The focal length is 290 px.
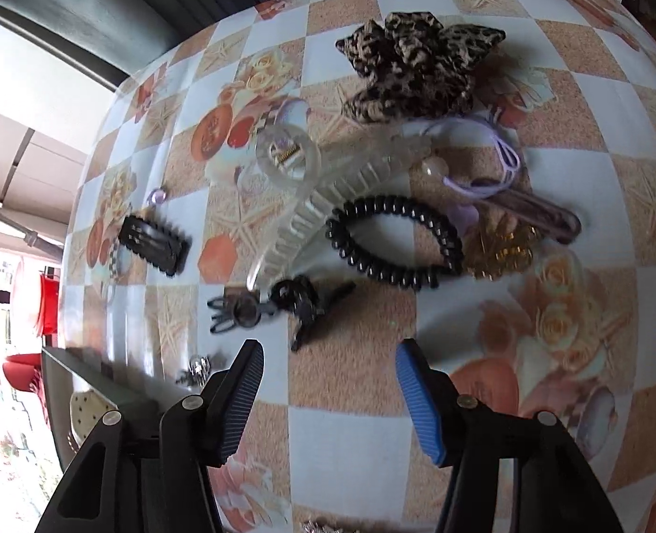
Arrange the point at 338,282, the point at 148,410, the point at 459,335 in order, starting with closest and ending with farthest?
the point at 459,335, the point at 338,282, the point at 148,410

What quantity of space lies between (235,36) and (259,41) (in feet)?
0.17

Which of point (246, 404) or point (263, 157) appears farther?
point (263, 157)

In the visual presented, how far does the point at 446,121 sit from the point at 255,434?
0.20 meters

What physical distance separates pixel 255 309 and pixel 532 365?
5.56 inches

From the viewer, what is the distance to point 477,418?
0.218 ft

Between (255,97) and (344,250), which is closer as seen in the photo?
(344,250)

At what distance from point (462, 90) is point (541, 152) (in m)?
0.05

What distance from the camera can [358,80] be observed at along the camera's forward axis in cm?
15.7

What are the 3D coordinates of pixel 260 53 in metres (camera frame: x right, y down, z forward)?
(-0.058, -0.183, 0.197)

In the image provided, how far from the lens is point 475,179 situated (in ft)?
0.41

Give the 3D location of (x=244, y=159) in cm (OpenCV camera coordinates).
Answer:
(-5.4, -7.0, 17.5)

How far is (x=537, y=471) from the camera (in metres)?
0.05

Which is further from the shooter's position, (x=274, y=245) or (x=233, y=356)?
(x=233, y=356)

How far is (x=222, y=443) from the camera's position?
64 mm

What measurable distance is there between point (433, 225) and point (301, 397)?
105mm

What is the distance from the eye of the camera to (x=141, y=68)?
0.29 meters

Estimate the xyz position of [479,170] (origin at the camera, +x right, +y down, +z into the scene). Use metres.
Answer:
(0.075, -0.047, 0.124)

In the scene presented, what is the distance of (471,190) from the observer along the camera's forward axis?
0.386ft

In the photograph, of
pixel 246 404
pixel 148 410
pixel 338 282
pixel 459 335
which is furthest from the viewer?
pixel 148 410

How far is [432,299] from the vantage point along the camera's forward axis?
12.4 cm

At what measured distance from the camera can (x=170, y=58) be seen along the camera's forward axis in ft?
0.86

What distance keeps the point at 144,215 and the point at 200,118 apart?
93 millimetres
